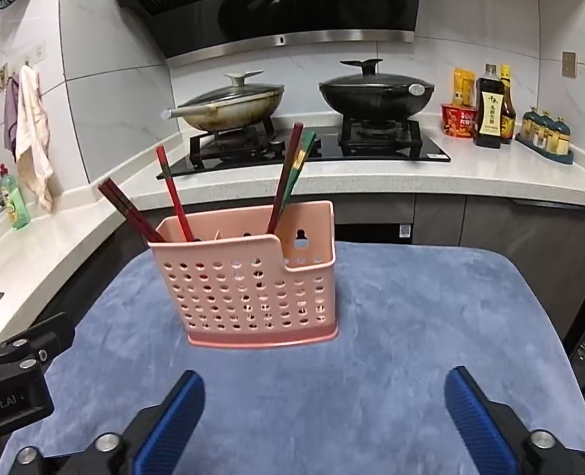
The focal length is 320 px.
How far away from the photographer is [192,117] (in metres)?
0.836

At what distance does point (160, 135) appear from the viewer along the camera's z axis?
1116mm

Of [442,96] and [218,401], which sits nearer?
[218,401]

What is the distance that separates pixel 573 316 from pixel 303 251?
1007 mm

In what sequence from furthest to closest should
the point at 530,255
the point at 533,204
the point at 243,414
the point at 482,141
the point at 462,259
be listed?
the point at 482,141 > the point at 530,255 > the point at 533,204 > the point at 462,259 > the point at 243,414

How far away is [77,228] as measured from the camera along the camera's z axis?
644 millimetres

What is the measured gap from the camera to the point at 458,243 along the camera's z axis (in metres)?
0.707

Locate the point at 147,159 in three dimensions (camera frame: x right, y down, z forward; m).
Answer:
(-0.496, -0.277, 1.022)

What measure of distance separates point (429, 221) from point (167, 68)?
1122 mm

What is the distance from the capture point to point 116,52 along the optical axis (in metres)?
0.796

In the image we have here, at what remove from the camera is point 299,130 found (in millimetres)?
255

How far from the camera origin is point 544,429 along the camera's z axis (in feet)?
0.684

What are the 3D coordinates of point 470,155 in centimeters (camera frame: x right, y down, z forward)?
(46.9, -23.9, 76.7)

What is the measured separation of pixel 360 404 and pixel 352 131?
813 mm

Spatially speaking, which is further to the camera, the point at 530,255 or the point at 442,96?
the point at 442,96

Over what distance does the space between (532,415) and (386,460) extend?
161 mm

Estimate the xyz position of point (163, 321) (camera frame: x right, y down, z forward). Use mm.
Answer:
(-180, 110, 414)

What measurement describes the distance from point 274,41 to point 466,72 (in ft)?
2.236

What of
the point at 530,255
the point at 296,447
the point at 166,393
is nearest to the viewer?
the point at 296,447

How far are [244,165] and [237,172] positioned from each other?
4.3 cm

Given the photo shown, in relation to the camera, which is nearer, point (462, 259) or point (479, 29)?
point (462, 259)

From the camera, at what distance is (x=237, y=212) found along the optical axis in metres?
0.347

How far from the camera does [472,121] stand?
90.4 centimetres
